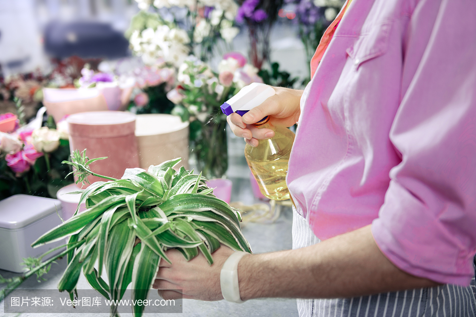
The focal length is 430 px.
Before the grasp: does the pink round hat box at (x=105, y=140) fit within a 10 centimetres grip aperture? No
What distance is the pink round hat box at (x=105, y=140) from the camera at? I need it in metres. Approximately 0.902 metres
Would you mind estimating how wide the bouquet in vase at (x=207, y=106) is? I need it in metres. Approximately 0.298 metres
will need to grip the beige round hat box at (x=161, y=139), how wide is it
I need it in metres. Approximately 0.155 metres
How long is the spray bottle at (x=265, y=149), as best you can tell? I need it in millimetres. Approximately 220 millimetres
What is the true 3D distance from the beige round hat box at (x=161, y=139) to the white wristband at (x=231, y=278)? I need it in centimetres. Approximately 57.6 centimetres
